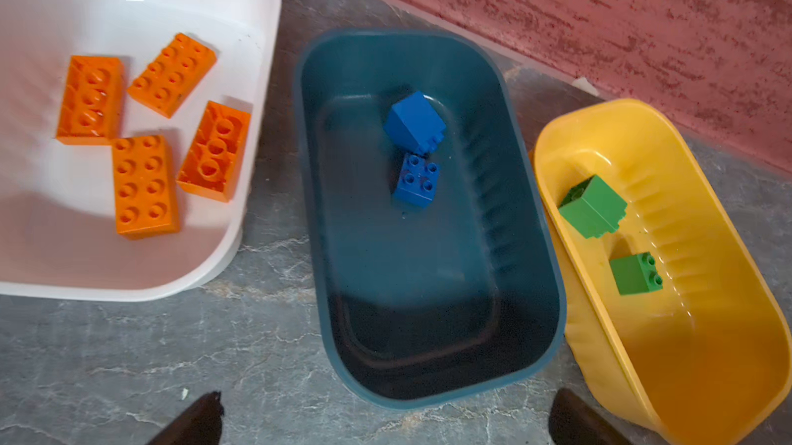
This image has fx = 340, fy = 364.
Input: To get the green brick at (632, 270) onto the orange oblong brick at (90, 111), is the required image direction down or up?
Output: Up.
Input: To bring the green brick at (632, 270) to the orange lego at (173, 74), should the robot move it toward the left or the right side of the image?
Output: Left.
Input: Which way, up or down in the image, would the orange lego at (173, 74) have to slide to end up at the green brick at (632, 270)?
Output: Down.
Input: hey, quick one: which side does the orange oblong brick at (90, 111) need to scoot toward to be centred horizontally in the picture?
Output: Right.
